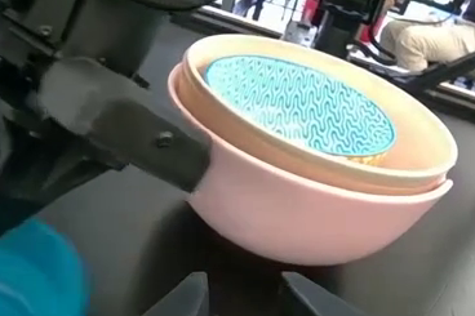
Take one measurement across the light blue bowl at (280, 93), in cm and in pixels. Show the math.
Physical size ~ 12.6 cm
Edges: (215, 61), (388, 148)
Apparent size = sqrt((388 - 215)**2 + (148 - 61)**2) = 194 px
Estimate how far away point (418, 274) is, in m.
0.322
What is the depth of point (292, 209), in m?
0.211
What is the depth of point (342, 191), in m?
0.200
